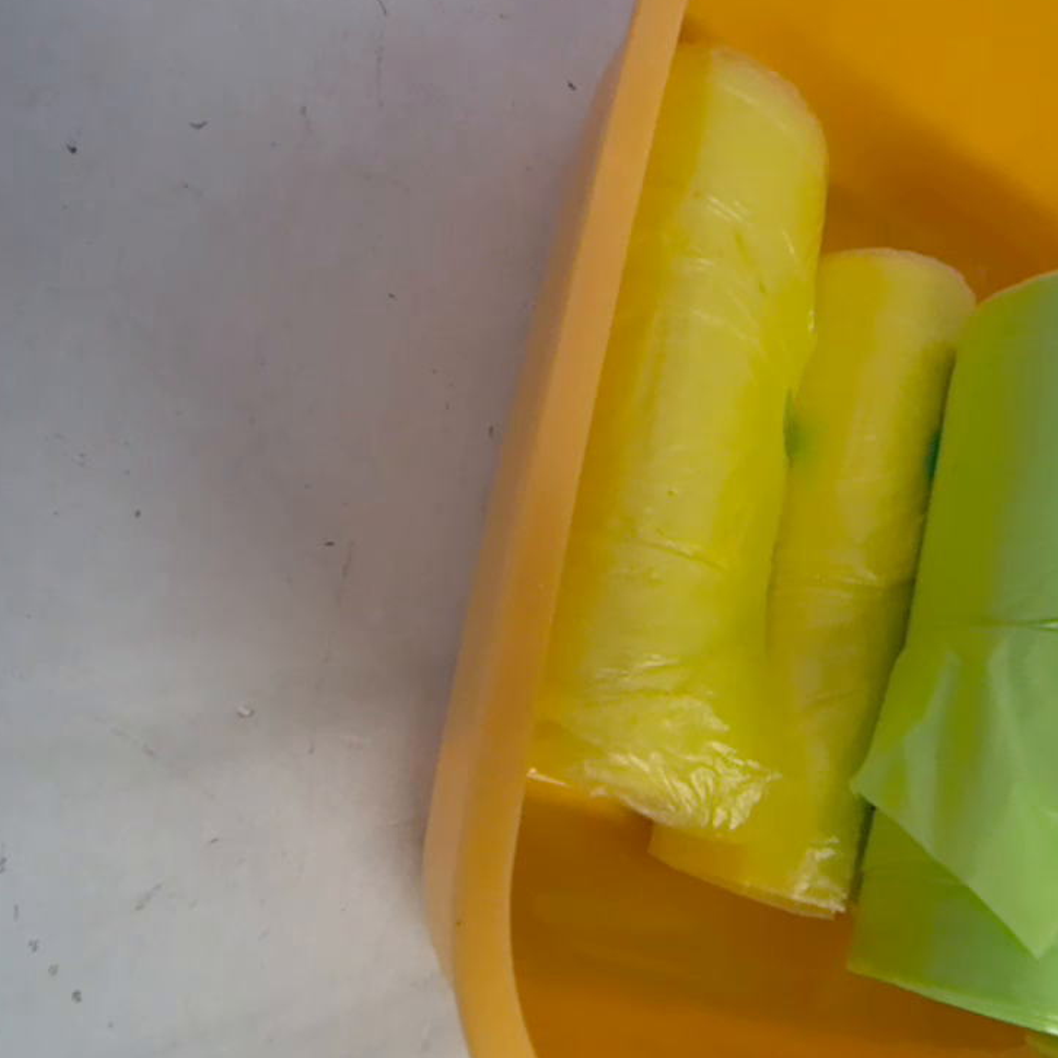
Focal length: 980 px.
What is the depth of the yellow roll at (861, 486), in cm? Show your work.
True size ≈ 13.0 cm
Edge pixels: (743, 890), (928, 260)
Size in the image = sqrt((928 - 743)^2 + (890 - 260)^2) = 657 px
Distance from the camera = focal length * true size / size in the image = 980 * 13.0 / 657 = 19.4 cm
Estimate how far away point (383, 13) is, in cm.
20.7
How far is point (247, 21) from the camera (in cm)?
19.3
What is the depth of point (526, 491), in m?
0.142
